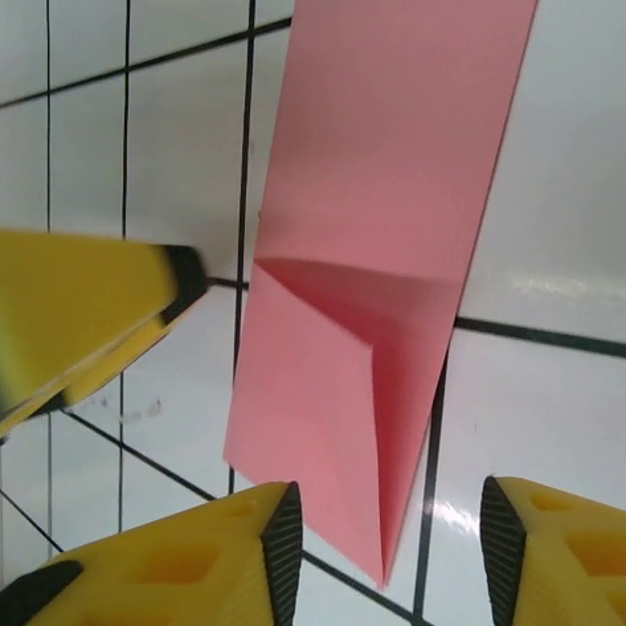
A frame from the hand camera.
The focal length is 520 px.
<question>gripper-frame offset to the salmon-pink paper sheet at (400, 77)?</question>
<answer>right 0.1 in; up 2.6 in; forward 4.4 in</answer>
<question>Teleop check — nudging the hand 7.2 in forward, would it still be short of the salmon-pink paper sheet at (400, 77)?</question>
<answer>no</answer>
